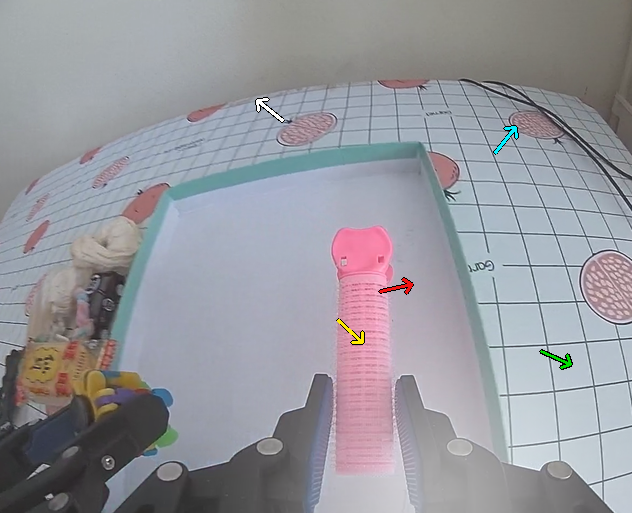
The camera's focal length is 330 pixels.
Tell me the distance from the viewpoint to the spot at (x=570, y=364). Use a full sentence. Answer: The depth of the spot at (x=570, y=364) is 14.2 cm.
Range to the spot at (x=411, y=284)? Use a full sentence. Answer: The distance from the camera to the spot at (x=411, y=284) comes out to 19.7 cm.
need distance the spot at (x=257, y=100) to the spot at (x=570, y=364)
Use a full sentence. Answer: Measured in 3D, the distance from the spot at (x=257, y=100) to the spot at (x=570, y=364) is 47.1 cm.
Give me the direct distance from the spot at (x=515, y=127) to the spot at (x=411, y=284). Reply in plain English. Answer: Straight-line distance, the spot at (x=515, y=127) to the spot at (x=411, y=284): 23.7 cm.
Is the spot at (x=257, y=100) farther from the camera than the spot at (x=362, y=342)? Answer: Yep
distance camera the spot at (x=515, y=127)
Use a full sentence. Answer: The distance from the camera to the spot at (x=515, y=127) comes out to 28.9 cm.
